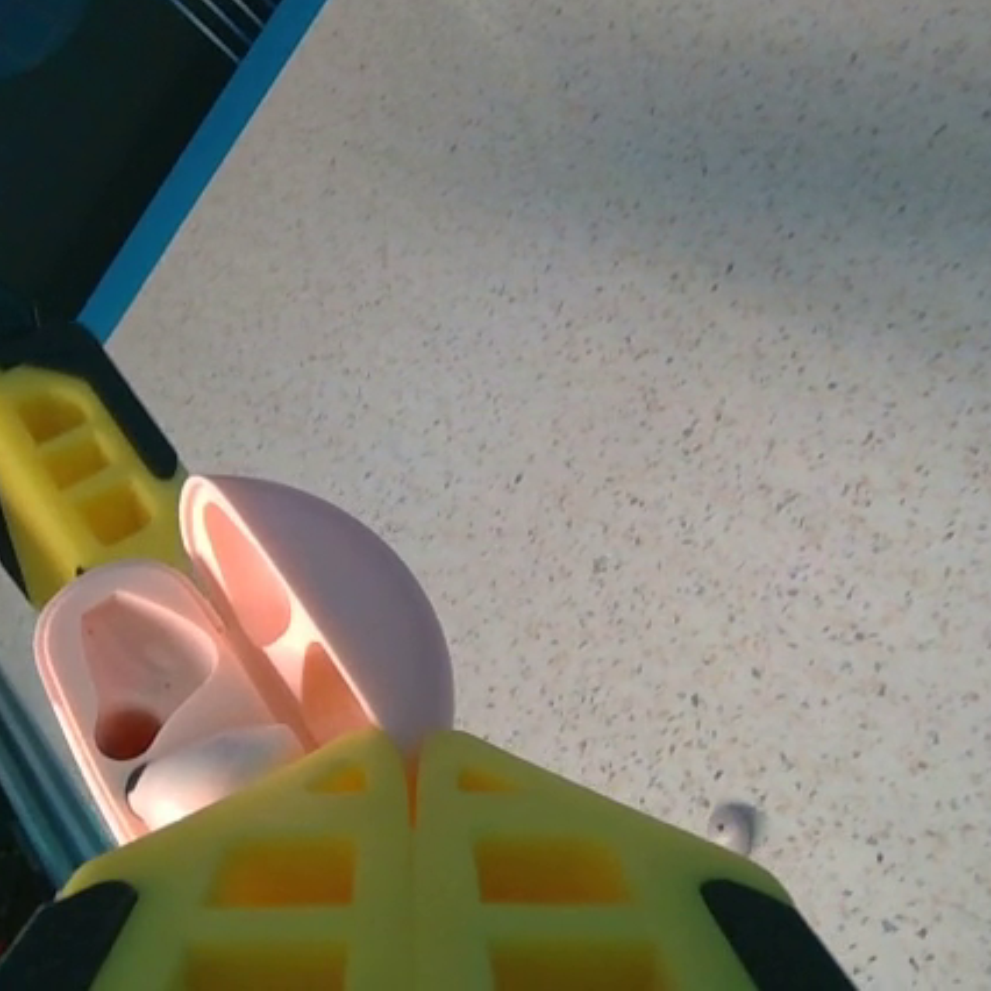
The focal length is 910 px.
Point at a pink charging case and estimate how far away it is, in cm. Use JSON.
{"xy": [296, 640], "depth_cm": 9.8}
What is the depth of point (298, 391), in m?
0.57
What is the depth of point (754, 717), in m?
0.35
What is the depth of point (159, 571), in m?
0.11
